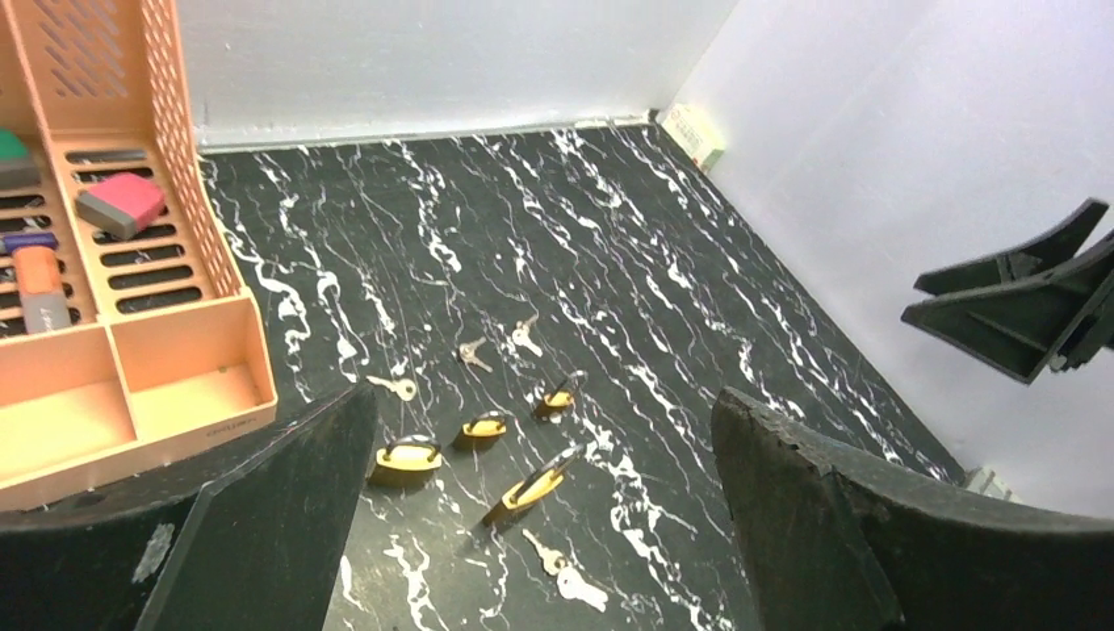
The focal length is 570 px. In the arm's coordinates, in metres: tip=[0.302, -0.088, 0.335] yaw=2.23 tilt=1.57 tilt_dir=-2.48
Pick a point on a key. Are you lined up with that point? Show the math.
Key: at (555, 561)
Spot straight below the gripper: (344, 628)
Gap right in the picture ≈ 0.153 m
Gap up in the picture ≈ 0.061 m
Picture right, in the arm's axes = (cos(yaw), sin(yaw)) = (cos(2.23), sin(2.23)) = (-0.612, 0.790)
Picture up, in the arm's axes = (-sin(yaw), cos(yaw)) = (-0.790, -0.612)
Move = gap right * picture right + gap up * picture up = 0.153 * (-0.612, 0.790) + 0.061 * (-0.790, -0.612) = (-0.142, 0.084) m
New position = tip + move = (0.302, -0.088) + (-0.142, 0.084) = (0.160, -0.004) m
Length of the move = sqrt((-0.142)^2 + 0.084^2) = 0.165 m
Lined up (within 0.02 m)? 0.165 >= 0.02, so no
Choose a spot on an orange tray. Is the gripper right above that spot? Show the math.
Orange tray: at (187, 373)
Spot straight below the gripper: (344, 628)
Gap right in the picture ≈ -0.151 m
Gap up in the picture ≈ 0.154 m
Picture right, in the arm's axes = (cos(yaw), sin(yaw)) = (cos(2.23), sin(2.23)) = (-0.612, 0.790)
Picture up, in the arm's axes = (-sin(yaw), cos(yaw)) = (-0.790, -0.612)
Move = gap right * picture right + gap up * picture up = -0.151 * (-0.612, 0.790) + 0.154 * (-0.790, -0.612) = (-0.029, -0.214) m
New position = tip + move = (0.302, -0.088) + (-0.029, -0.214) = (0.273, -0.302) m
Length of the move = sqrt((-0.029)^2 + (-0.214)^2) = 0.216 m
Lined up (within 0.02 m)? 0.216 >= 0.02, so no
